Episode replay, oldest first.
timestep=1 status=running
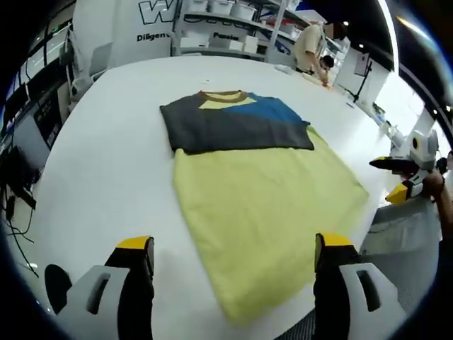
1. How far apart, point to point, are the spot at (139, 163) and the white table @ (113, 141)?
10.8 centimeters
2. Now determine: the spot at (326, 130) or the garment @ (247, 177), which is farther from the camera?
the spot at (326, 130)
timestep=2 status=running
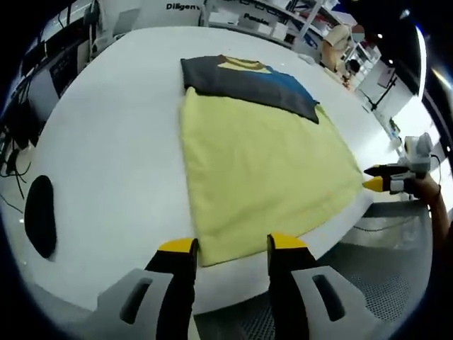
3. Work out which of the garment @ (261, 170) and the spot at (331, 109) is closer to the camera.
the garment @ (261, 170)
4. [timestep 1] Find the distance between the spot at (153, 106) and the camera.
33.0 centimeters
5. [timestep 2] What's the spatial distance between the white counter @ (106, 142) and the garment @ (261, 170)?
19.7 centimeters
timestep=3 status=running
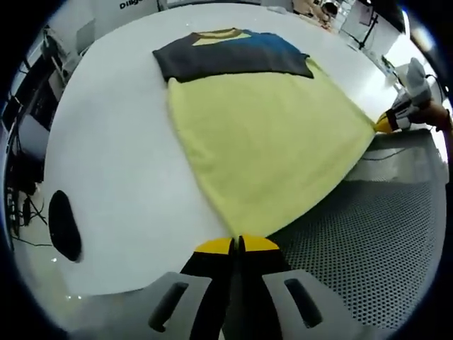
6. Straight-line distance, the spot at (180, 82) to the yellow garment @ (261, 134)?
14.4 centimeters
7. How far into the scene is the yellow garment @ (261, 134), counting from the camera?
16.9 centimeters
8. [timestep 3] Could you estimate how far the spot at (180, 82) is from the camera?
18.6 centimeters
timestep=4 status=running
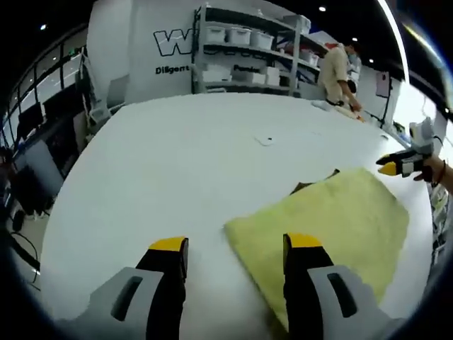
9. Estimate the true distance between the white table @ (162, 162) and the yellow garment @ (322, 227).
25.9 centimeters
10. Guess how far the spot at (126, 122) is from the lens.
40.1 centimeters
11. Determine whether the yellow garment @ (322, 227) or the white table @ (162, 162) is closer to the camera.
the yellow garment
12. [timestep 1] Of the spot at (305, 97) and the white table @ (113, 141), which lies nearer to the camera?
the white table @ (113, 141)
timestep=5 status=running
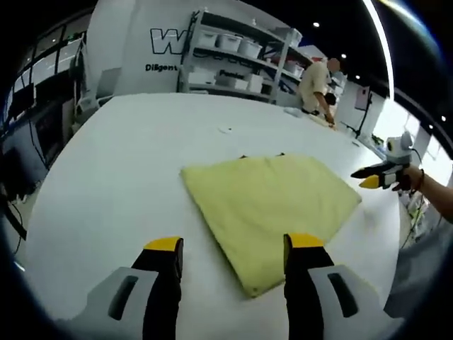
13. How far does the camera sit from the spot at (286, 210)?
21.1 centimeters
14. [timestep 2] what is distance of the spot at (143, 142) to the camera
15.1 centimeters
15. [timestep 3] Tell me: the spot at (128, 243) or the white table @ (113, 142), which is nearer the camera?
the spot at (128, 243)
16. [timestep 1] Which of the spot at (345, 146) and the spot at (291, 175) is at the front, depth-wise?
the spot at (291, 175)
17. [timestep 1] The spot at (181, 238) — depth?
13.8 centimeters
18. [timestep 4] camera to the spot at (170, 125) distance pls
36.8 centimeters
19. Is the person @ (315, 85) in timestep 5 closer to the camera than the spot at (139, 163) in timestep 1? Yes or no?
no
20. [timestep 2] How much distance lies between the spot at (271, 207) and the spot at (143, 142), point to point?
16.3 centimeters
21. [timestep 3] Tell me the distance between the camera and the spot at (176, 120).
16.6 centimeters
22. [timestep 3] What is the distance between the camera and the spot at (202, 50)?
21.8 centimeters
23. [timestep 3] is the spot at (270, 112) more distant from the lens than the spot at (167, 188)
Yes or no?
yes
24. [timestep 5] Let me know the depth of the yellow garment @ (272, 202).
22.0 centimeters
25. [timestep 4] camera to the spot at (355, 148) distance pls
36.5 centimeters
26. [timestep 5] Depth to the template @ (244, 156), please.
31.6 centimeters
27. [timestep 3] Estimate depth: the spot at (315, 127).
18.4 centimeters
